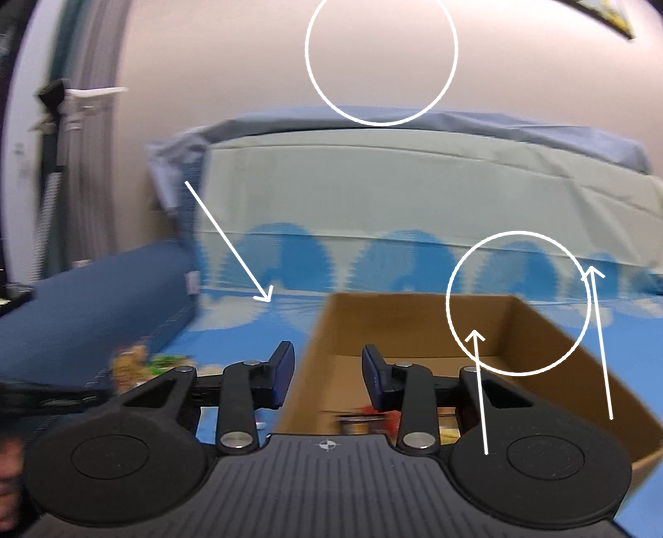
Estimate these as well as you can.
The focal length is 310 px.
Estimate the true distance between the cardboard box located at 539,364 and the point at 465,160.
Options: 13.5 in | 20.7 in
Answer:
20.7 in
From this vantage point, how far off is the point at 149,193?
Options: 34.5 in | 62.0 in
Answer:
34.5 in
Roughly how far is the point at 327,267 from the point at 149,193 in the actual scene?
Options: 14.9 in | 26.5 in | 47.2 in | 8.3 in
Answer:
26.5 in
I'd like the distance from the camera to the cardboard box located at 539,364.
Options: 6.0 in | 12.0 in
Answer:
12.0 in
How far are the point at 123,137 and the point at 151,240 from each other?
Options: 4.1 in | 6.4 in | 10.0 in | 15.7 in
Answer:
15.7 in
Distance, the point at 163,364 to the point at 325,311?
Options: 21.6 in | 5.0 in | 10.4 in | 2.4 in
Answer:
10.4 in
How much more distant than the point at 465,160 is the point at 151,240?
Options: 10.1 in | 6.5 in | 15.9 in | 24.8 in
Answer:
10.1 in
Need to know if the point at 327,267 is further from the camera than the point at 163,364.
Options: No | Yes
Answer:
Yes
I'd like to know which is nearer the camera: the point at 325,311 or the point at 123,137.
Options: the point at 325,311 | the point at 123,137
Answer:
the point at 325,311
